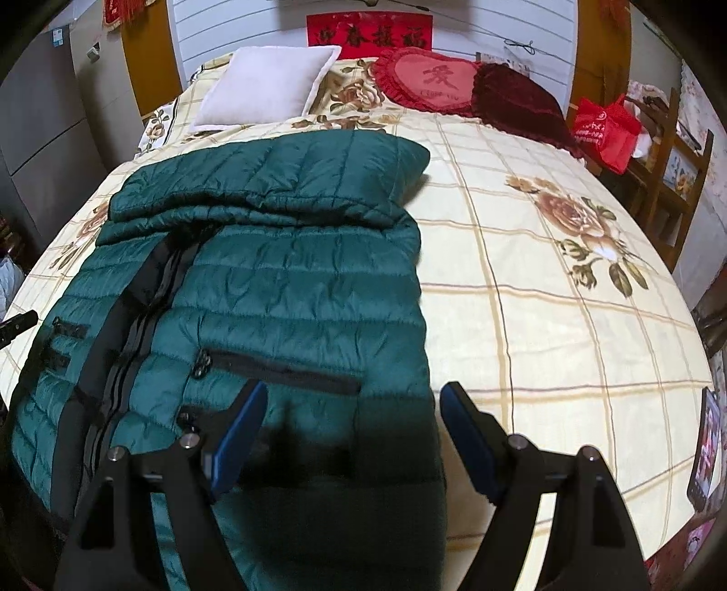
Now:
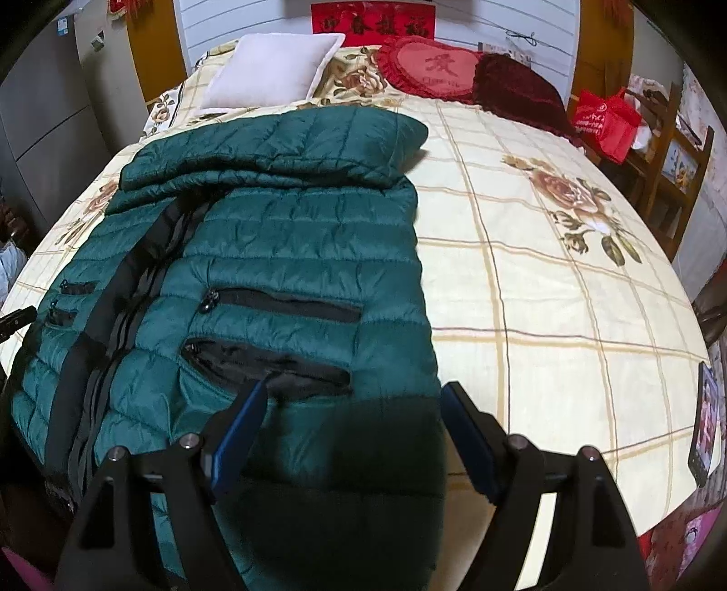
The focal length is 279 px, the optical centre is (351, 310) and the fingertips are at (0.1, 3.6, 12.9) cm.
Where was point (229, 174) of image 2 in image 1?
[218, 211]
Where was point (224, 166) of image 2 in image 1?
[213, 201]
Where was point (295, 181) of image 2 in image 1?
[289, 220]
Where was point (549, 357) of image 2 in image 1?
[555, 412]
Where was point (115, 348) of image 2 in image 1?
[110, 406]
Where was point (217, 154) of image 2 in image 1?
[205, 190]
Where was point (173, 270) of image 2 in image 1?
[163, 325]
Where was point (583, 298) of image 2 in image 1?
[591, 341]
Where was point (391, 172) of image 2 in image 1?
[392, 209]
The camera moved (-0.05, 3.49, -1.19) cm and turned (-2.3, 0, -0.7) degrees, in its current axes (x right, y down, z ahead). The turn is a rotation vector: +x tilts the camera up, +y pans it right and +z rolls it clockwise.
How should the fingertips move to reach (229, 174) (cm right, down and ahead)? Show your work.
In image 1: (218, 211)
Lens distortion: too large to triangulate
Depth by eye ~ 25.4 cm
Right of the camera ~ -13.1 cm
Down from the camera ~ -14.6 cm
From the fingertips = (right, down, depth) - fingertips = (-13.1, -14.6, 25.4) - (0.1, 3.6, 12.9) = (-13.2, -18.2, 12.5) cm
Between the fingers? no
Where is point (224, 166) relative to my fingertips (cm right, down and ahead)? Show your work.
In image 1: (213, 201)
Lens distortion: too large to triangulate
Depth by eye ~ 24.8 cm
Right of the camera ~ -13.7 cm
Down from the camera ~ -15.5 cm
From the fingertips = (right, down, depth) - fingertips = (-13.7, -15.5, 24.8) - (0.1, 3.6, 12.9) = (-13.8, -19.1, 11.9) cm
Between the fingers? no
